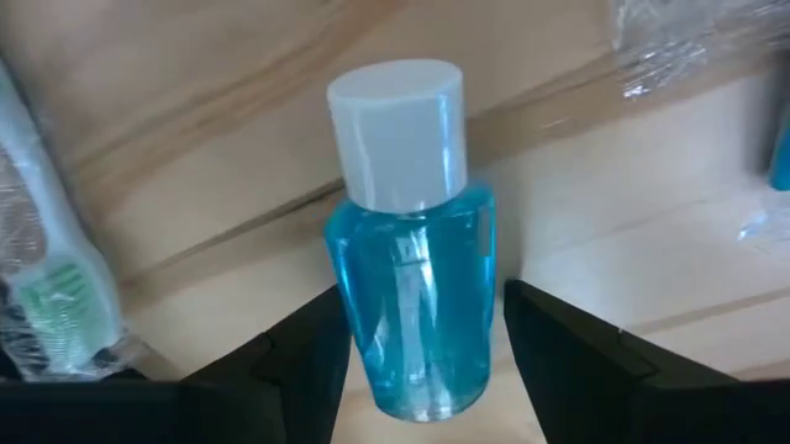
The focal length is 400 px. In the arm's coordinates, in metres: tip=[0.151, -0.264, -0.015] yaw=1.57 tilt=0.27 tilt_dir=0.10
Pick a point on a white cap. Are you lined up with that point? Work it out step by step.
White cap: at (401, 142)
Spot straight below the gripper: (434, 295)
Offset right in the image ≈ -0.009 m
Offset up in the image ≈ 0.052 m
Image right, in the arm's axes = (cos(yaw), sin(yaw)) = (cos(1.57), sin(1.57)) = (0.001, 1.000)
Image up, in the arm's axes = (-sin(yaw), cos(yaw)) = (-1.000, 0.001)
Move = offset right × image right + offset up × image up = -0.009 × (0.001, 1.000) + 0.052 × (-1.000, 0.001) = (-0.052, -0.009) m
New position = tip + move = (0.151, -0.264) + (-0.052, -0.009) = (0.099, -0.273) m
Distance to move = √((-0.052)² + (-0.009)²) = 0.053 m
Lined up (within 0.02 m)? 0.053 ≥ 0.02, so no
